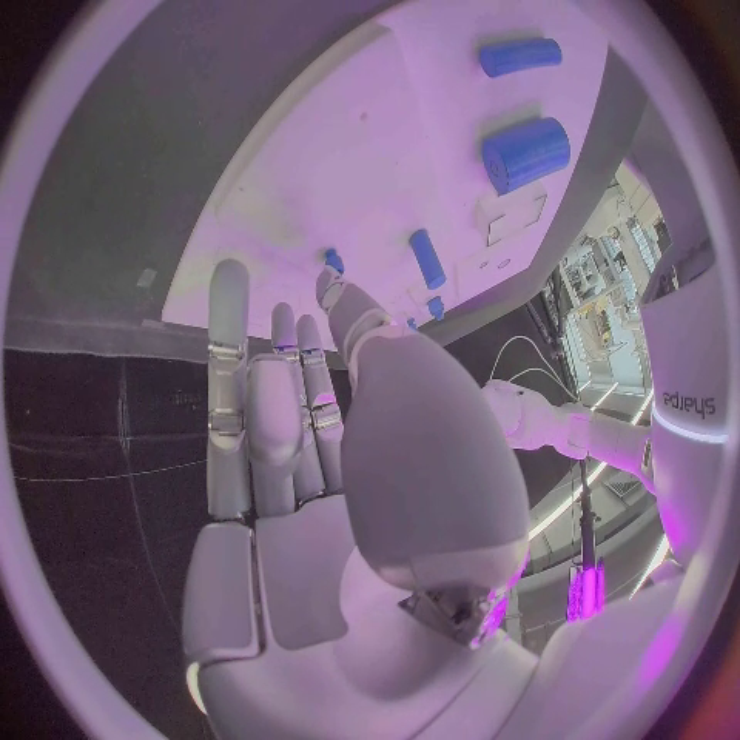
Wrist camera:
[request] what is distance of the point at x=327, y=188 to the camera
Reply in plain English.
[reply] Measured from the camera, the point at x=327, y=188 is 104 millimeters away.
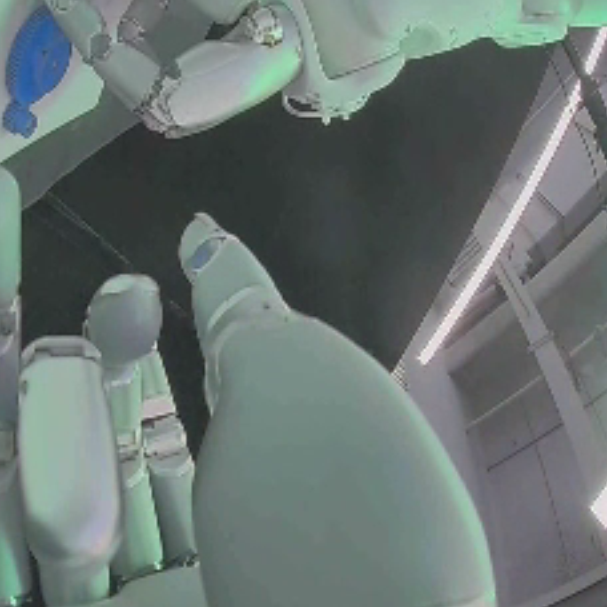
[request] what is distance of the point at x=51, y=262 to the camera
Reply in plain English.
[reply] Measured from the camera, the point at x=51, y=262 is 732 millimeters away.
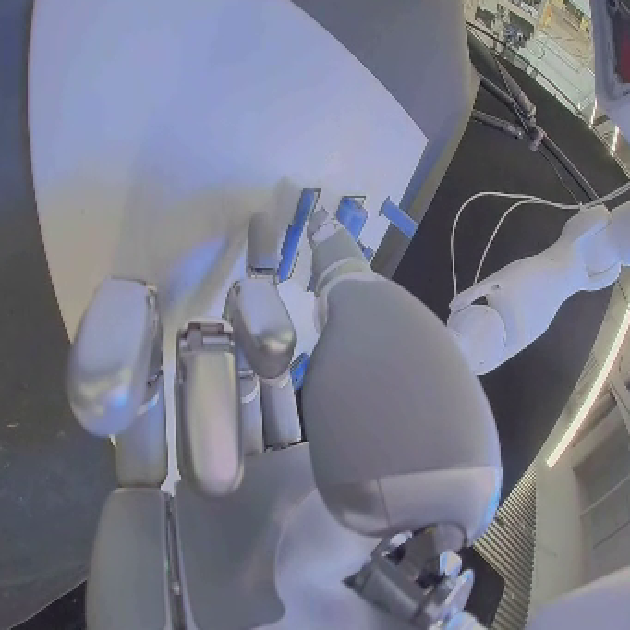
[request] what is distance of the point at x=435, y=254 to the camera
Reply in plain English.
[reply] Measured from the camera, the point at x=435, y=254 is 645 millimeters away.
